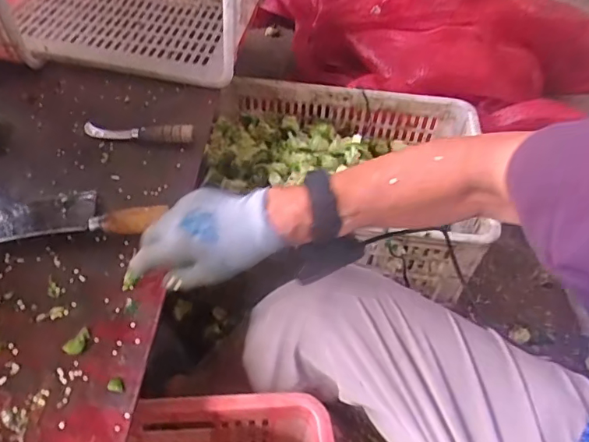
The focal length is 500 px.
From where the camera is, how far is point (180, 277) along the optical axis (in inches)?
18.83

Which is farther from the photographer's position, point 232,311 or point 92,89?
point 232,311

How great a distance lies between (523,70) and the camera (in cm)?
125.9

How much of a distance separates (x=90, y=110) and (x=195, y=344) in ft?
1.426

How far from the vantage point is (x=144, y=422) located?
23.09 inches

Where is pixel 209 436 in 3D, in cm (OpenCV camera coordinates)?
(-10.7, 26.9, 62.0)

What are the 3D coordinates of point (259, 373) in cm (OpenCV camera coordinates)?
(-4.4, 18.8, 61.1)

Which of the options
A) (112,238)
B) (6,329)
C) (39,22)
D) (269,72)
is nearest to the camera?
(6,329)

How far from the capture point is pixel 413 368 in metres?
0.510

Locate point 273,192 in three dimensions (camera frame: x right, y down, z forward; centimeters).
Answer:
(-2.0, -2.7, 48.6)

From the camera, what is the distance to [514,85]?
4.209 ft

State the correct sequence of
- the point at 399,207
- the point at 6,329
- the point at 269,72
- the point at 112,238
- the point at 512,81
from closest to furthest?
the point at 399,207 < the point at 6,329 < the point at 112,238 < the point at 512,81 < the point at 269,72

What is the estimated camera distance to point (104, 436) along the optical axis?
0.472 metres

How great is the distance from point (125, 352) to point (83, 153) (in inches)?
13.70

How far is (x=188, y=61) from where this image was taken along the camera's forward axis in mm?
882

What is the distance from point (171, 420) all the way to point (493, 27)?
132.3cm

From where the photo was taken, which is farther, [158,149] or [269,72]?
[269,72]

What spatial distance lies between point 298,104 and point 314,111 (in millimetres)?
36

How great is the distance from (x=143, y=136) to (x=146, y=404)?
1.288ft

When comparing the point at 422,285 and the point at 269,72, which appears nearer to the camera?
the point at 422,285

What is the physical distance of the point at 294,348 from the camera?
22.97 inches

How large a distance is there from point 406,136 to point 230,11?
455mm

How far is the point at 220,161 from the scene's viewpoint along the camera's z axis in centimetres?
90.4
